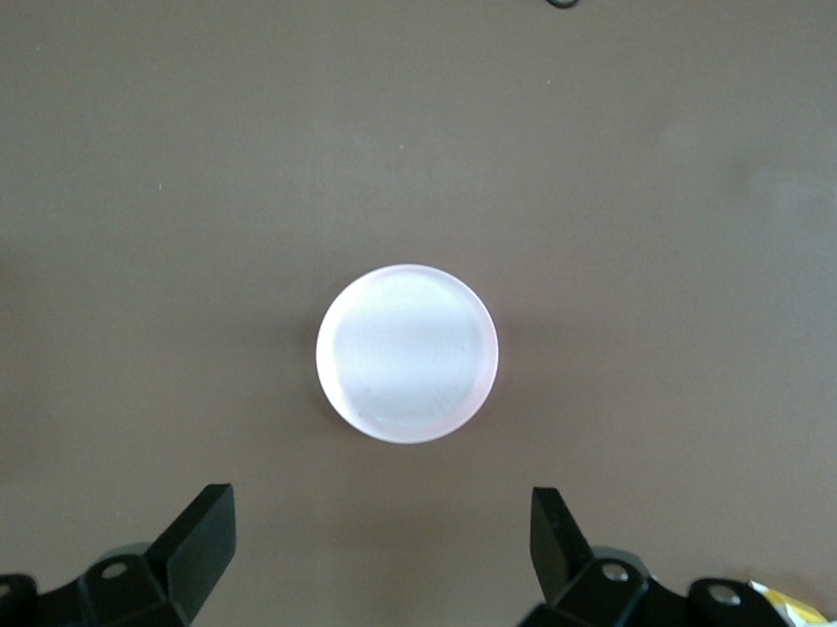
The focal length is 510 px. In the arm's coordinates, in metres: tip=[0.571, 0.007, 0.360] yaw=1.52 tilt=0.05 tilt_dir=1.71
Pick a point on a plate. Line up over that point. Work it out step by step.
Plate: at (408, 352)
Spot straight below the gripper: (390, 336)
Gap right in the image ≈ 0.019 m
Gap up in the image ≈ -0.018 m
Image right, in the arm's axes = (cos(yaw), sin(yaw)) = (cos(1.52), sin(1.52)) = (0.051, 0.999)
Image up, in the arm's axes = (-sin(yaw), cos(yaw)) = (-0.999, 0.051)
Move = gap right × image right + gap up × image up = 0.019 × (0.051, 0.999) + (-0.018) × (-0.999, 0.051) = (0.019, 0.018) m
Target = tip + move = (0.571, 0.007) + (0.019, 0.018) = (0.590, 0.025) m
Distance to move = √(0.019² + 0.018²) = 0.026 m
Lined up already (within 0.02 m)? 0.026 ≥ 0.02, so no
